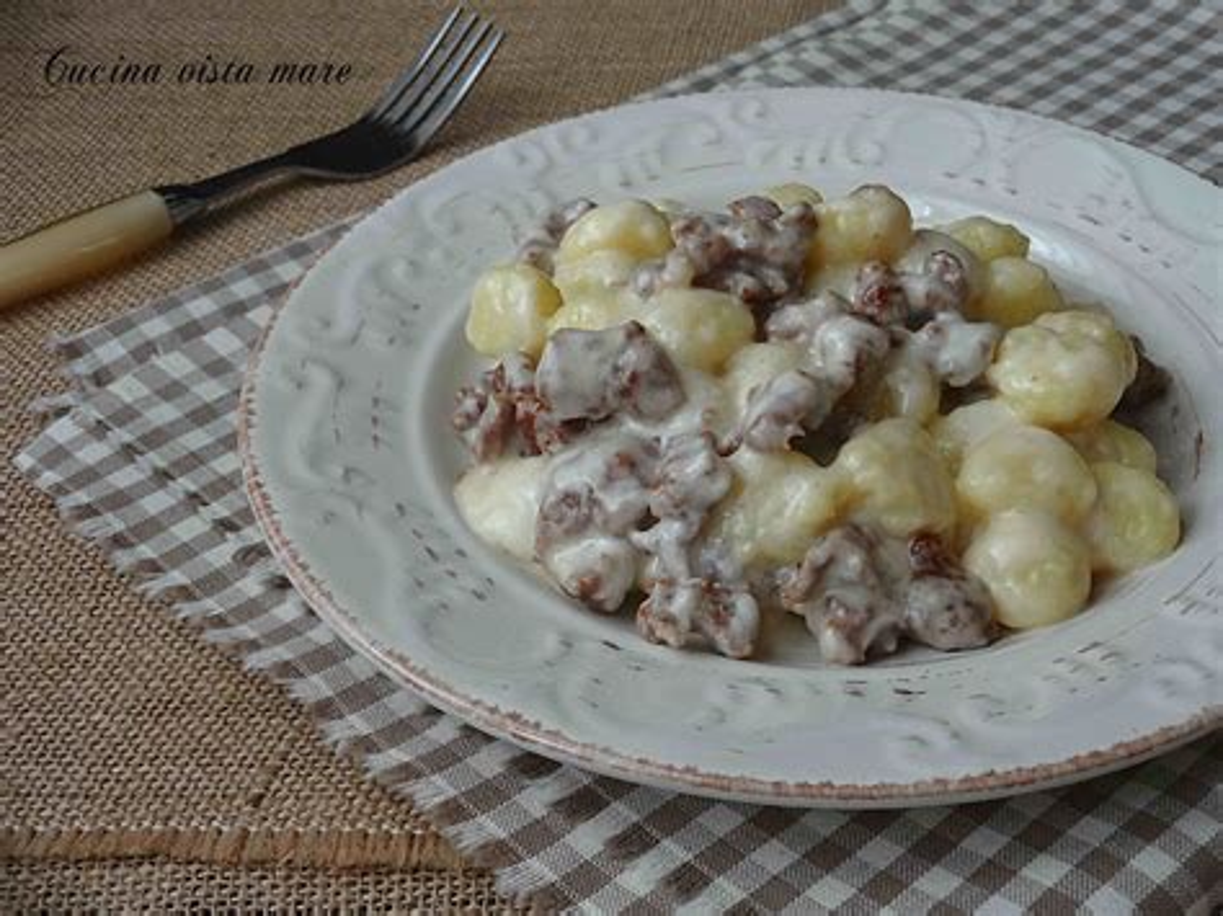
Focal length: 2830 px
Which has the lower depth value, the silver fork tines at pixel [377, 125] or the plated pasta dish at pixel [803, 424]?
Comparing the silver fork tines at pixel [377, 125] and the plated pasta dish at pixel [803, 424], the smaller distance from the camera belongs to the plated pasta dish.
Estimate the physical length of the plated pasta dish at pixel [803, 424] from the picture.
The real-world length of the plated pasta dish at pixel [803, 424] comes to approximately 141 mm.
